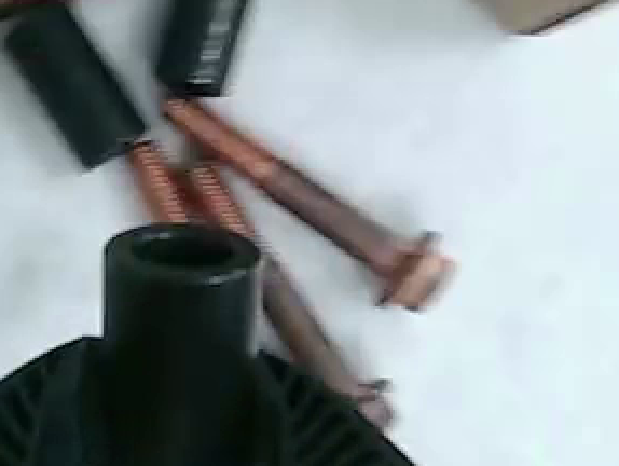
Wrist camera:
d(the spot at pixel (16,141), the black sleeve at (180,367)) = 11.0 cm.
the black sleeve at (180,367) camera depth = 12.3 cm.
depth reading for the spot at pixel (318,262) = 22.7 cm.
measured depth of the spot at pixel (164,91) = 21.8 cm.
